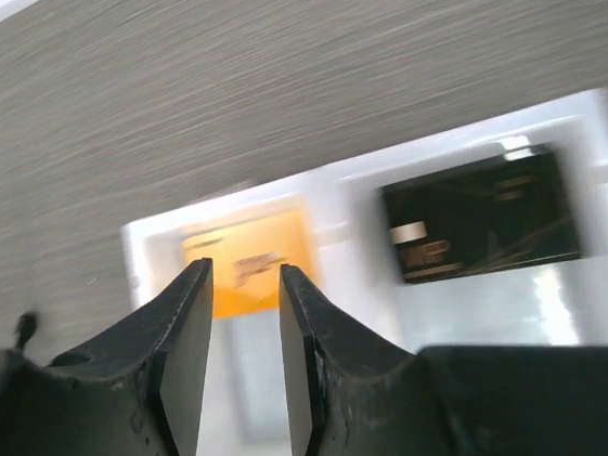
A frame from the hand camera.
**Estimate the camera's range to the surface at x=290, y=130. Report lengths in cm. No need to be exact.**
32 centimeters

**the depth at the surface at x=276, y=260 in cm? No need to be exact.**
28 centimeters

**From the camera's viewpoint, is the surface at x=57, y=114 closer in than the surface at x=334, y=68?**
no

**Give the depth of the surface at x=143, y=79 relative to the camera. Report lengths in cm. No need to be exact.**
36 centimeters

